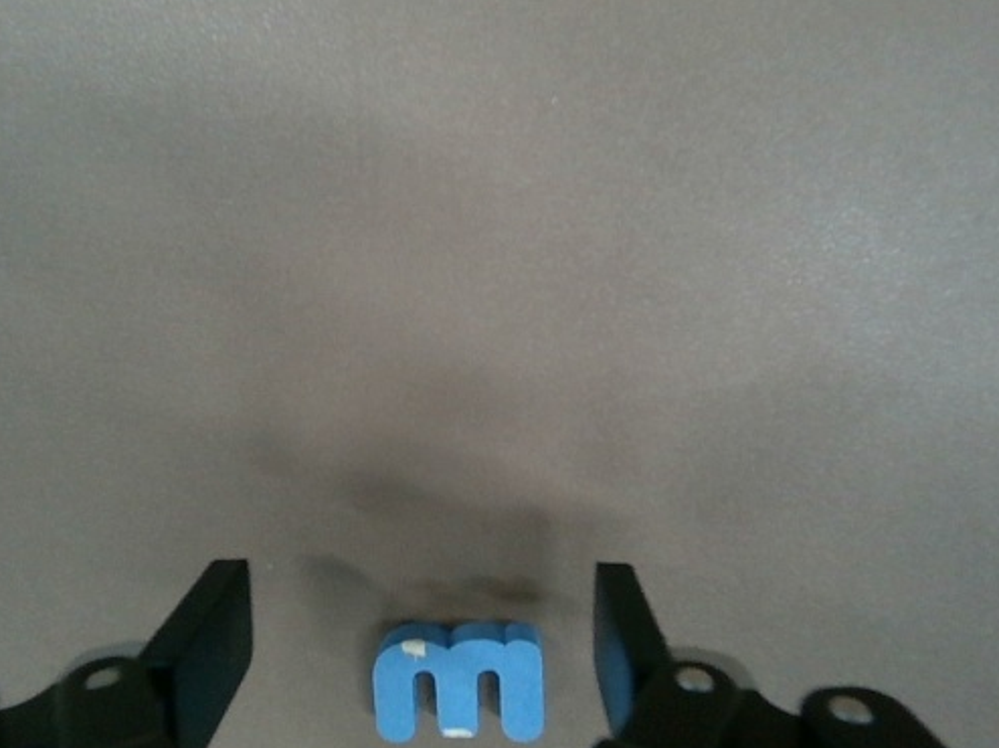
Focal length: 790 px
Operator: Relative move from jaws to the small blue foam letter located at 458,682? Give it in millimetres. Answer in a sentence.
Robot: To bring the fingertips to the small blue foam letter located at 458,682, the gripper must move 8 mm right, 12 mm down and 3 mm back.
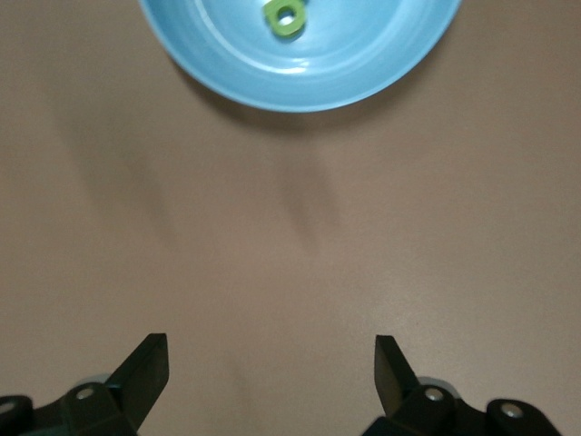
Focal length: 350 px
Operator: Relative move from jaws to the blue plate located at 227,64? Give it in millimetres. Answer in a sentence.
Robot: To bring the fingertips to the blue plate located at 227,64, the gripper must move 31 mm left, 155 mm up and 67 mm forward.
